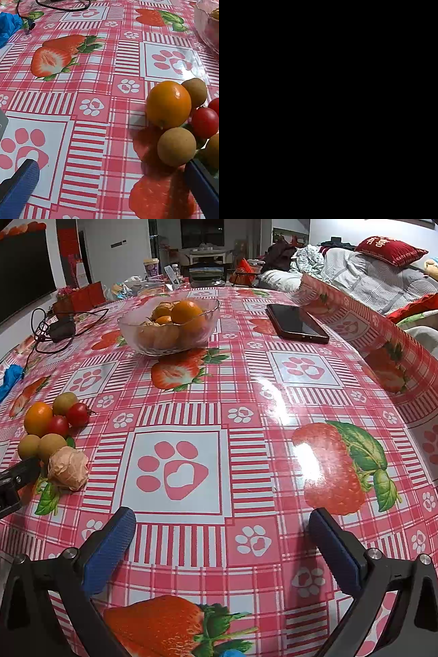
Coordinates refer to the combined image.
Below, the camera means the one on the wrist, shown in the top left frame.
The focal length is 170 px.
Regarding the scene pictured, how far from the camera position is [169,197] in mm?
98

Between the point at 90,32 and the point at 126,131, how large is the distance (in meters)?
0.155

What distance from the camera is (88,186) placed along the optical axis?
0.104 meters

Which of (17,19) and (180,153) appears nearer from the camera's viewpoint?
(180,153)

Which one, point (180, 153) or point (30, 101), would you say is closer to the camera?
point (180, 153)

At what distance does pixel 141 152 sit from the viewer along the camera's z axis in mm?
119

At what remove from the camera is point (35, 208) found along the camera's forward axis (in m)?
0.094

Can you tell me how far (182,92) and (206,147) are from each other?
0.043 metres

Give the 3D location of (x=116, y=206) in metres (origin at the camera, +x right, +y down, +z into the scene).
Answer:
(0.004, 0.061, 0.096)

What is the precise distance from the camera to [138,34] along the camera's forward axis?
0.697ft

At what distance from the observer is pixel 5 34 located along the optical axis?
0.685ft

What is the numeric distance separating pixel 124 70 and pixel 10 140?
124 millimetres

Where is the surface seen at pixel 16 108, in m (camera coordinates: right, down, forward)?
(-0.086, -0.001, 0.143)

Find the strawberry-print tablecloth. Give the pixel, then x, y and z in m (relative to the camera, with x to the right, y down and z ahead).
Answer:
(87, 78), at (-0.021, -0.030, 0.162)

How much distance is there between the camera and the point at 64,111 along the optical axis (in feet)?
0.460

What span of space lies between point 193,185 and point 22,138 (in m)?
0.130

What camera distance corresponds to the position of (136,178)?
0.107 m

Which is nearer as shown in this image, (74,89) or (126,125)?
(126,125)
